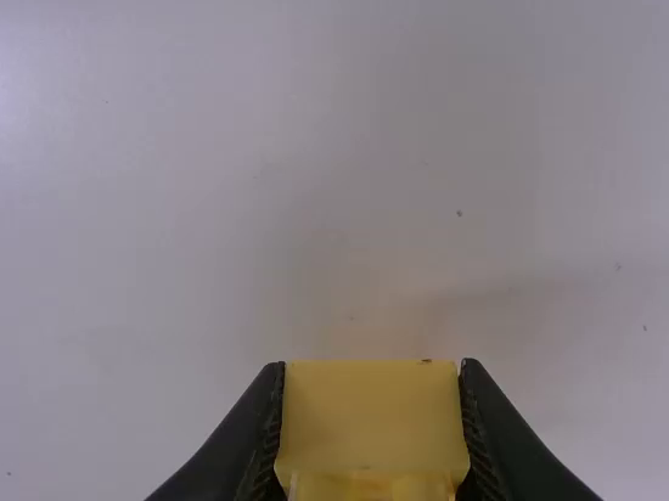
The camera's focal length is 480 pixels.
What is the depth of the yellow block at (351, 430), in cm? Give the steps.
Real size ≈ 3.1 cm
Opposite edges: (281, 430), (461, 430)
Size in the image = 461 − 281 = 180 px
Distance = focal length × real size ÷ size in the image = 480 × 3.1 ÷ 180 = 8.3 cm
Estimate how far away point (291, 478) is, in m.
0.077
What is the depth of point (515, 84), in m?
0.101
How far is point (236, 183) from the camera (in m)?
0.109
